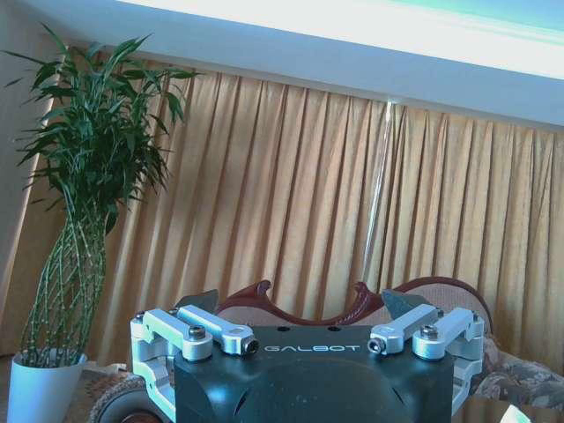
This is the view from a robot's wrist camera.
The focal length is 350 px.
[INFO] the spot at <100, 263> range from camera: 191.5 cm
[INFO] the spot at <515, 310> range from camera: 257.9 cm
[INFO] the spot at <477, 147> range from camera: 273.4 cm
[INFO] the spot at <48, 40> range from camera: 240.6 cm
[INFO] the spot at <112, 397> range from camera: 104.5 cm
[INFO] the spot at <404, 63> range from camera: 200.7 cm
